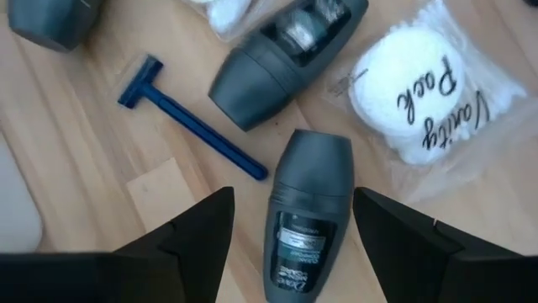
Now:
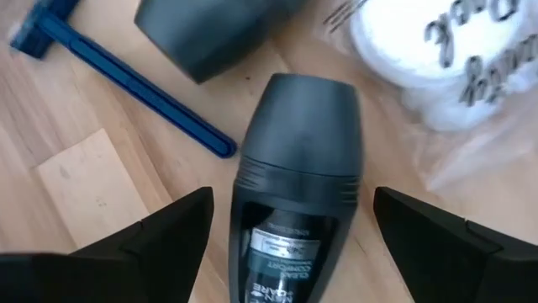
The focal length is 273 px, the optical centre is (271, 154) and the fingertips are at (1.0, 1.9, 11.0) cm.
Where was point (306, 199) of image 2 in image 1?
[317, 210]
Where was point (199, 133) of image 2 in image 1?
[242, 162]
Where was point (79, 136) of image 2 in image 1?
[156, 163]
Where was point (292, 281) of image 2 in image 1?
[307, 264]
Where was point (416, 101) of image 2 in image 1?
[393, 144]
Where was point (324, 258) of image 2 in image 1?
[328, 249]
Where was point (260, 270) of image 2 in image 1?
[285, 256]
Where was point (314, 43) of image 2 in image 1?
[323, 102]
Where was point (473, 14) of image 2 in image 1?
[427, 90]
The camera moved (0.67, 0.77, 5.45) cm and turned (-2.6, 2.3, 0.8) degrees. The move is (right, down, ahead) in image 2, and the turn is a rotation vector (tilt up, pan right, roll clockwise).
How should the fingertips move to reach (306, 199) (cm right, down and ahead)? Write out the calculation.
Same point in image 1: (317, 210)
Lens distortion: small
Corrected for the turn = (317, 210) rotated by (2.6, -2.3, -0.8) degrees = (306, 196)
Disparity in y = 196 - 199 = -3 px, too small to triangulate
Depth: about 8.9 cm
Right of the camera = (x - centre x) * depth / focal length = (306 - 271) * 8.9 / 273 = 1.1 cm
Down from the camera = (y - centre y) * depth / focal length = (199 - 154) * 8.9 / 273 = 1.5 cm
From the fingertips = (right, down, depth) - fingertips = (1.1, 1.5, 8.9) - (1.0, 1.9, 11.0) = (0.1, -0.4, -2.1) cm
Between the fingers? maybe
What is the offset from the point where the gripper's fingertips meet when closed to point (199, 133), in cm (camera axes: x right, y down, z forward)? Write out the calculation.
Same point in image 1: (242, 162)
Lens distortion: small
Corrected for the turn = (242, 162) rotated by (2.6, -2.3, -0.8) degrees = (231, 150)
Disparity in x = 231 - 199 = 32 px
Pixels from centre = 231 - 271 = -40 px
Depth = (focal length * move right - pixels from centre * move ahead) / disparity = (273 * 0.67 - (-40) * 5.45) / 32 = (182.91 - (-218)) / 32 = 400.91 / 32 = 12.5 cm
Right of the camera = (x - centre x) * depth / focal length = (199 - 271) * 12.5 / 273 = -3.3 cm
Down from the camera = (y - centre y) * depth / focal length = (133 - 154) * 12.5 / 273 = -1.0 cm
From the fingertips = (right, down, depth) - fingertips = (-3.3, -1.0, 12.5) - (1.0, 1.9, 11.0) = (-4.3, -2.9, 1.5) cm
Between the fingers? no
